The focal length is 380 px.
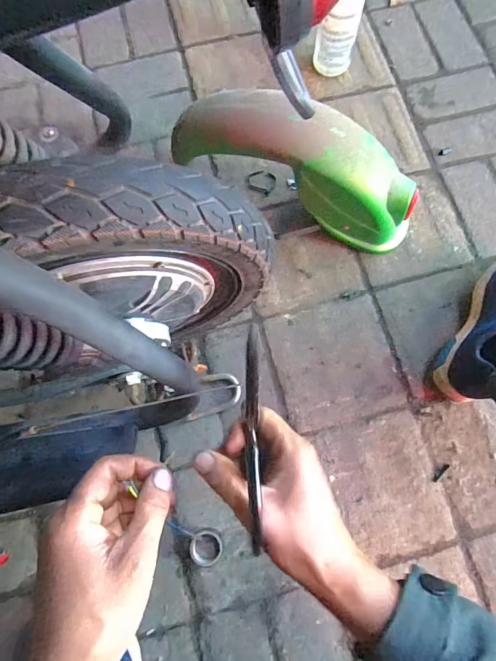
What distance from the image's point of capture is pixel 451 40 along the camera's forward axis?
0.786 metres

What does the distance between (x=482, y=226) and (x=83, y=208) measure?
0.695 meters

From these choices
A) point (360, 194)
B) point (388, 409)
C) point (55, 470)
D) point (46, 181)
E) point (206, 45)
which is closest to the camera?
point (46, 181)

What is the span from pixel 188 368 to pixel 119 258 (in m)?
0.117

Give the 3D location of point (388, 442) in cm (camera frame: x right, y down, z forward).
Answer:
(21.6, 17.2, 57.8)

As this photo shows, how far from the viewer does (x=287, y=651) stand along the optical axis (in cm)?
51.2

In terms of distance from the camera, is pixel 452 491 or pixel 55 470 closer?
pixel 55 470

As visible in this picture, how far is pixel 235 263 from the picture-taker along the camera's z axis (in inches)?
13.90

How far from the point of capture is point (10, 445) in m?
0.317

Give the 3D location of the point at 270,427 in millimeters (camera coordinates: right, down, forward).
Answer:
(17, 73, 282)

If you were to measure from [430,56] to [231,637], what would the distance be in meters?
1.098

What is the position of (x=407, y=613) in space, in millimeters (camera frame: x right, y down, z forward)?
(97, 173, 231)

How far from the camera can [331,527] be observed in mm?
249

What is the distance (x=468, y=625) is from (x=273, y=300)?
0.479 m

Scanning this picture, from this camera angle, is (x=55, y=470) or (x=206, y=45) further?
(x=206, y=45)

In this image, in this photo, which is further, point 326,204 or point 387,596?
point 326,204

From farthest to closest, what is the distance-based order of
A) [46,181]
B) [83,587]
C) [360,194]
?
[360,194] → [46,181] → [83,587]

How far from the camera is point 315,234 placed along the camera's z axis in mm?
677

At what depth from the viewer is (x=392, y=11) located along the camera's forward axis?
808 millimetres

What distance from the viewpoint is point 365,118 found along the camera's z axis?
0.727m

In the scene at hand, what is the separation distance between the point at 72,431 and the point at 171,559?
334 mm

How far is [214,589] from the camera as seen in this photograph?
0.531 meters

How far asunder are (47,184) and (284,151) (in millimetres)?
355
